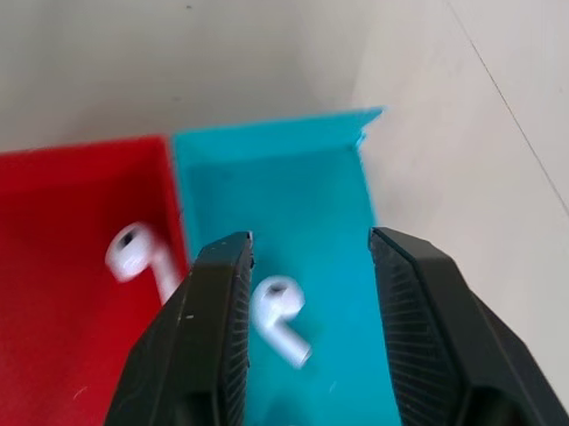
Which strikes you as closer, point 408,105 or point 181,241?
point 181,241

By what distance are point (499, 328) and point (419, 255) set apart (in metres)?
0.017

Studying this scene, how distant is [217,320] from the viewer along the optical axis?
0.066m

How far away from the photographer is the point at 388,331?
8.9 cm

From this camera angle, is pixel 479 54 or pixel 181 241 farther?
pixel 479 54

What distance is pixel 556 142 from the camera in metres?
0.229

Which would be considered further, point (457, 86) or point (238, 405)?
point (457, 86)

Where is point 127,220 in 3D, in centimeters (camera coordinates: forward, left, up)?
(16.5, 5.6, -0.3)

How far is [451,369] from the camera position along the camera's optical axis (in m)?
0.061

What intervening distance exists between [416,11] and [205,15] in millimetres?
107

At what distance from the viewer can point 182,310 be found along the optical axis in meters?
0.069

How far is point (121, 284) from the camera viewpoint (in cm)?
16.0

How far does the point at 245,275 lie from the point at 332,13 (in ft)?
0.582

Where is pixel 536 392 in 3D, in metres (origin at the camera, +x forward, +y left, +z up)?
(0.059, -0.033, -0.024)

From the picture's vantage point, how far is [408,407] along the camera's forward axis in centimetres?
7.7

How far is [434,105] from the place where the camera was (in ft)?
0.723

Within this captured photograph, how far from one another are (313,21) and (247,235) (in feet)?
0.503

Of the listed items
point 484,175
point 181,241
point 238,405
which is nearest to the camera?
point 238,405

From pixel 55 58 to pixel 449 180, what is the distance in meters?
0.180

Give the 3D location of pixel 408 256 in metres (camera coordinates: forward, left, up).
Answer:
(0.078, -0.021, -0.007)

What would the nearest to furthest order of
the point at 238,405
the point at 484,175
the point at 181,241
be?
the point at 238,405, the point at 181,241, the point at 484,175

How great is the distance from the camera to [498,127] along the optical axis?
22.5 cm
